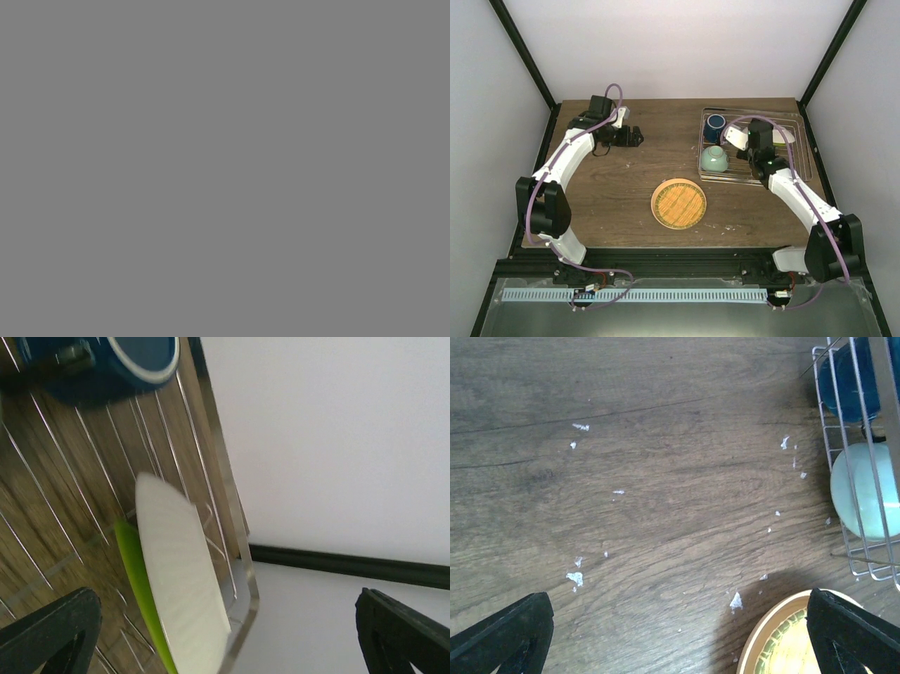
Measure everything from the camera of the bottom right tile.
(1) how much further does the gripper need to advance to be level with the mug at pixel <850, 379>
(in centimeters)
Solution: That'd be 25.0cm.
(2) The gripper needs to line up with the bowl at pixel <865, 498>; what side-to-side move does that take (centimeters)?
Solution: For the bowl at pixel <865, 498>: 19.5cm to the right.
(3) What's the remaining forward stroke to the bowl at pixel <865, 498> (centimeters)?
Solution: 19.1cm in the pointing direction.
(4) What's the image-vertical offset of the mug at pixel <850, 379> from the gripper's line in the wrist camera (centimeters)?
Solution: Looks like 7.4cm up.
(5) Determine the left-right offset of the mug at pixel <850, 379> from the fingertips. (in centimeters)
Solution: Around 18.4cm to the right.
